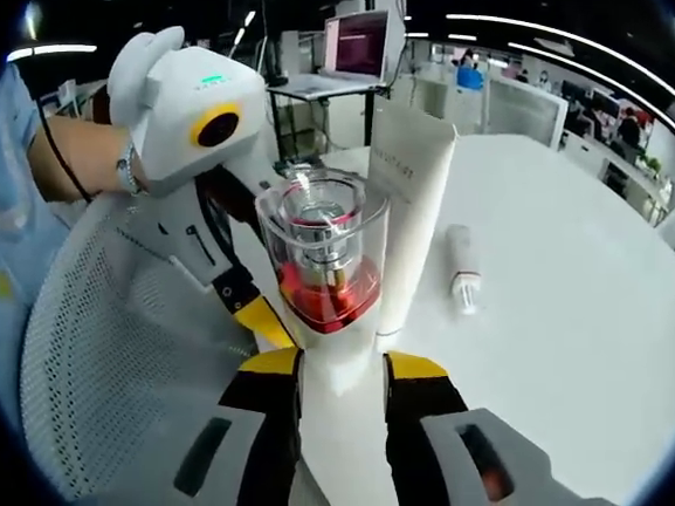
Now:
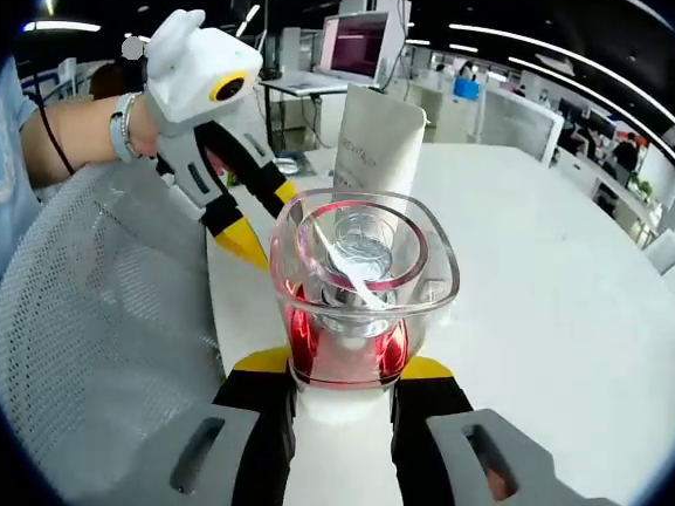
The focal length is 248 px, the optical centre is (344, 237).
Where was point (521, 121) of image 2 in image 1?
[526, 107]
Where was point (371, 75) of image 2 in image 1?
[377, 74]
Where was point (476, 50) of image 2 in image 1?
[475, 39]
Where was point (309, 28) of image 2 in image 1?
[307, 30]
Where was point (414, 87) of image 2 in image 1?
[418, 80]
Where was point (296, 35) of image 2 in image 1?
[295, 38]
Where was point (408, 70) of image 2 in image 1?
[410, 64]
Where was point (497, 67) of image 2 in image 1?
[498, 53]
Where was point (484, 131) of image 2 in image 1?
[492, 120]
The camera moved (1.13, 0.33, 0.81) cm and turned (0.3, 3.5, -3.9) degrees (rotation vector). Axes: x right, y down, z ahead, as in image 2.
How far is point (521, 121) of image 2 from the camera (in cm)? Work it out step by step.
Same point in image 1: (526, 107)
Lens distortion: too large to triangulate
Depth by eye ≈ 85.1 cm
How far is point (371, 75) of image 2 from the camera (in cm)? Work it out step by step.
Same point in image 1: (377, 74)
Lens distortion: too large to triangulate
Depth by eye ≈ 59.4 cm
